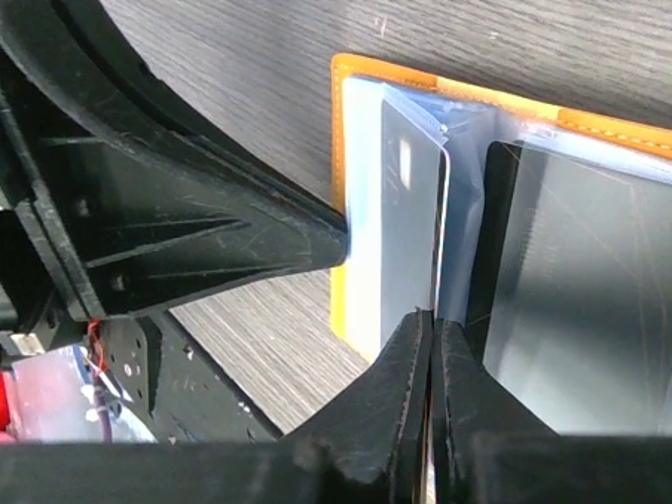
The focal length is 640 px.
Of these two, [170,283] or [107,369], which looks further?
[107,369]

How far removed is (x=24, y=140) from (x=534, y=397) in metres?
0.14

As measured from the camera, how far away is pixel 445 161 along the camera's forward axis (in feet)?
0.49

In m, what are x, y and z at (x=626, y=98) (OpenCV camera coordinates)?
(0.067, -0.036, 0.140)

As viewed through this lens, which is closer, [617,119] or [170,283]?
[617,119]

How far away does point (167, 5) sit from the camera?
303mm

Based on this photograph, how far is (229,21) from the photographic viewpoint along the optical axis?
26.6cm

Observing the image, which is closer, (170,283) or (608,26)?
(608,26)

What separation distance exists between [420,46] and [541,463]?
172mm

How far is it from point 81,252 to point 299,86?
94mm

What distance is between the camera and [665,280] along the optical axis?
123 millimetres

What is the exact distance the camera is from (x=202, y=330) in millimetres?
356

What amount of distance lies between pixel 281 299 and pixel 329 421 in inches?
7.88

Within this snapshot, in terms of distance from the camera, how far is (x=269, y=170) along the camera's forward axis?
0.21 m

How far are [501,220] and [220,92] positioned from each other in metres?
0.17

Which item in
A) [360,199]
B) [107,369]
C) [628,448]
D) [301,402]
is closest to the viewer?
[628,448]

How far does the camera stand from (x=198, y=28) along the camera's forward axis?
0.29 metres

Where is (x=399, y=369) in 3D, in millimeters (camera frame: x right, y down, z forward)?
(11, 19, 105)

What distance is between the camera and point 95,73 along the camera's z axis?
18.5 cm

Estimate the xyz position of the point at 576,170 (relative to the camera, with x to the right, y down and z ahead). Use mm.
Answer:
(53, -18, 135)

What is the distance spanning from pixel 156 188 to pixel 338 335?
0.280ft

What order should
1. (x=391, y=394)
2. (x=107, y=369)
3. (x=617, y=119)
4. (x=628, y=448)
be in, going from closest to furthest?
(x=628, y=448), (x=391, y=394), (x=617, y=119), (x=107, y=369)

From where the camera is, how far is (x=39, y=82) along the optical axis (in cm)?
16.4
